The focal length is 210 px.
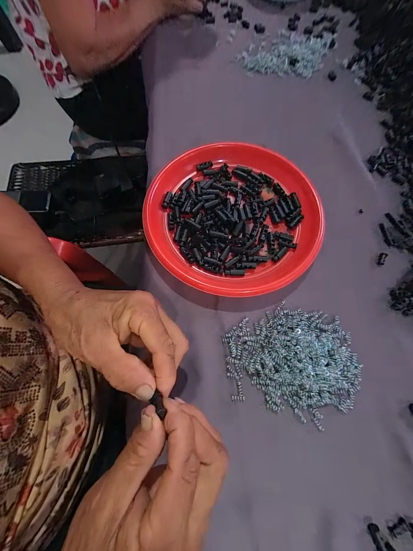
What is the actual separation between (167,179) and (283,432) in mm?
333

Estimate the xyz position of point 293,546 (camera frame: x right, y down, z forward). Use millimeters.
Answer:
(78, 240, 185)

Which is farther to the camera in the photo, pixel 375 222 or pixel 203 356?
pixel 375 222

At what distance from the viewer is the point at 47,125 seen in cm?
136.5

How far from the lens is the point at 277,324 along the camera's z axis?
244 millimetres

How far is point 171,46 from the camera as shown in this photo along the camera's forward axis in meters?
0.404

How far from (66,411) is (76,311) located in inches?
5.40

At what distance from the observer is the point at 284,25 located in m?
0.464

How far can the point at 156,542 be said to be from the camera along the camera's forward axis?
0.105 metres

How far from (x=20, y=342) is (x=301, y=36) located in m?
0.717

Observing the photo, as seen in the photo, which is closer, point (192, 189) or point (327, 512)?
point (327, 512)

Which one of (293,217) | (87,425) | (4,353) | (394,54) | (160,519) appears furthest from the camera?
(394,54)

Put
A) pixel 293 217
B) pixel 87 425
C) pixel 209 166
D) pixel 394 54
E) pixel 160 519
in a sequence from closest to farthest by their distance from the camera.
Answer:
1. pixel 160 519
2. pixel 87 425
3. pixel 293 217
4. pixel 209 166
5. pixel 394 54

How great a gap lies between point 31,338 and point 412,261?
0.455m

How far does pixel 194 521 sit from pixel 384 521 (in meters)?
0.195

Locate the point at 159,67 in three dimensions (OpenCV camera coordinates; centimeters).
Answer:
(-9.8, -43.3, 43.4)

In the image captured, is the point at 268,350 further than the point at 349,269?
No

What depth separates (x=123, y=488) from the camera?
0.406 ft

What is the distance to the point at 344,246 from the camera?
324 mm

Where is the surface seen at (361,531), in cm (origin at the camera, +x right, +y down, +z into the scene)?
(13.8, 22.8, 18.6)

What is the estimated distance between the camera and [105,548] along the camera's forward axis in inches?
4.38

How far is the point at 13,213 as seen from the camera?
23.5 centimetres

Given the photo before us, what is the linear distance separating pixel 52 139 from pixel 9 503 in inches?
74.91
